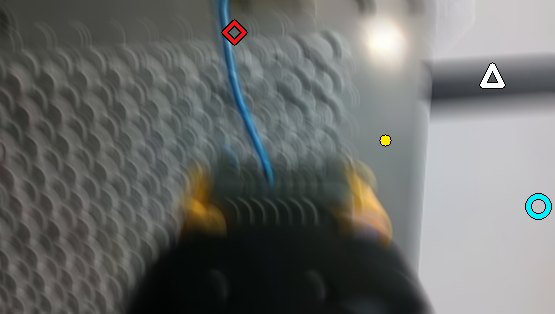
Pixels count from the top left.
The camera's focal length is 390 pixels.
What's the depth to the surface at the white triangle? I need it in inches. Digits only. 11.5
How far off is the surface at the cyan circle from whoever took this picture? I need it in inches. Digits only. 13.4
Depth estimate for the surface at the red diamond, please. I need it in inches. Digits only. 9.4
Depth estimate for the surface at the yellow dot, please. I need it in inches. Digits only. 10.6
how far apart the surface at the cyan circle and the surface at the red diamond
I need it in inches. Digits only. 11.7
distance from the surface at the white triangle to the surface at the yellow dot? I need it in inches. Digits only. 4.0
